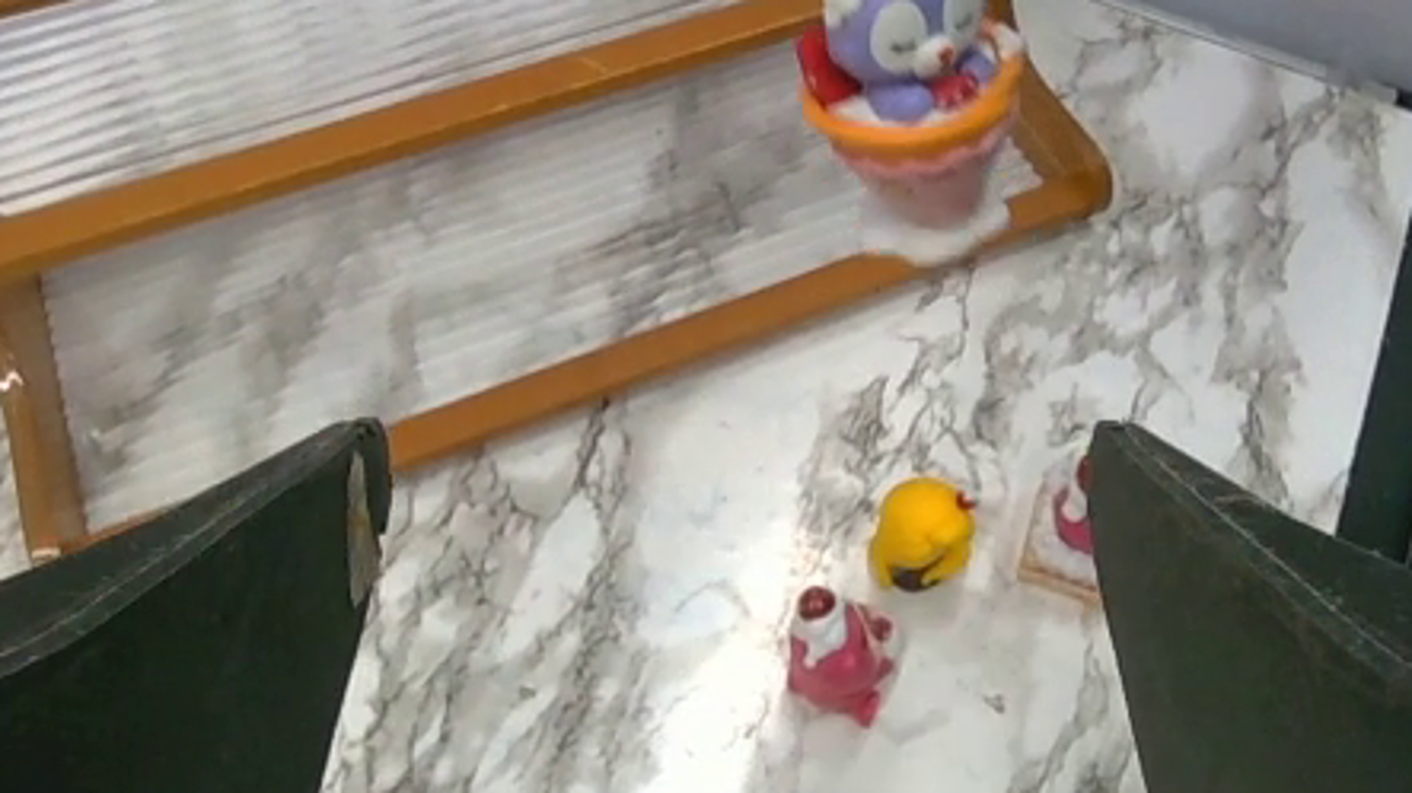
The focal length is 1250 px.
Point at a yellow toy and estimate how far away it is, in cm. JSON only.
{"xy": [922, 536], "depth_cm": 47.6}
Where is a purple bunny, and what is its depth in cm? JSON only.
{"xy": [900, 1], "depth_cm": 26.2}
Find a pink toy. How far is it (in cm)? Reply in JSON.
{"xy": [846, 644], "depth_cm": 44.4}
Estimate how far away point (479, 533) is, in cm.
52.1
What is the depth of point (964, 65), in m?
0.272
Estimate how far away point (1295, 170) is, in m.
0.663
